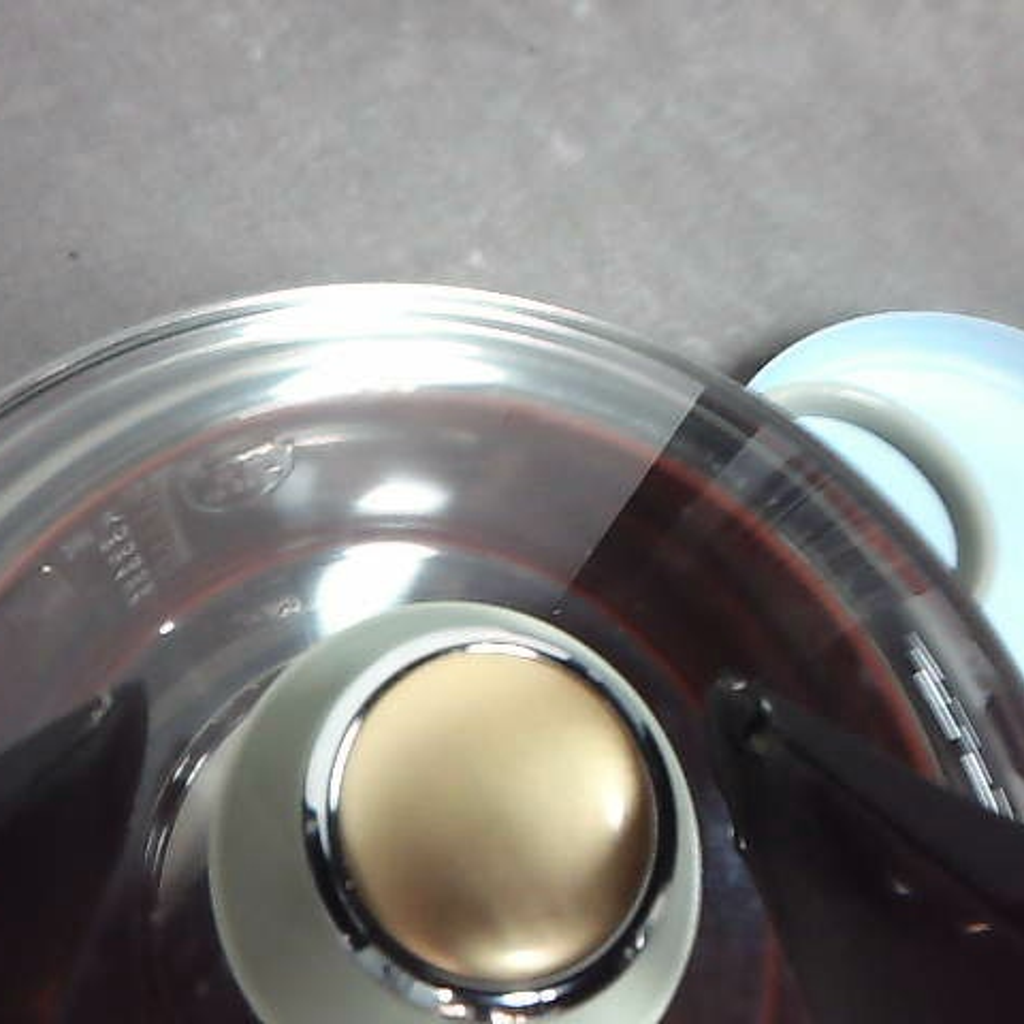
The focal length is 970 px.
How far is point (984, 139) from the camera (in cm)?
45.8
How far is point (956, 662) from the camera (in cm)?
20.4
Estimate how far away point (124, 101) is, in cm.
41.6
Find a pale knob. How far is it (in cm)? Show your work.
Location: (496, 801)
Edges: (338, 820), (653, 820)
Apparent size = 653 − 338 = 315 px
Physical size ≈ 4.0 cm
Distance = focal length × physical size ÷ apparent size = 970 × 4.0 ÷ 315 = 12.3 cm
